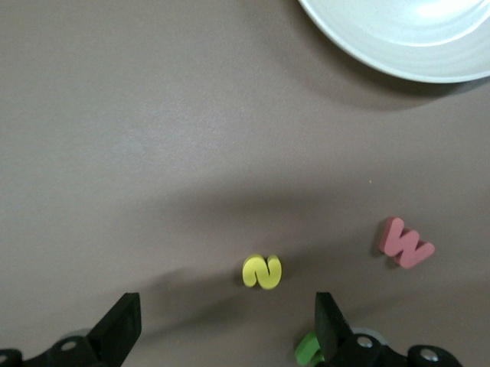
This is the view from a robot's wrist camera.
> What translation of the gripper, in its own frame, lands the fingertips on the cream-white plate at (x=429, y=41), in metres? Tell me briefly.
Go 0.125 m right, 0.151 m up and 0.034 m forward.
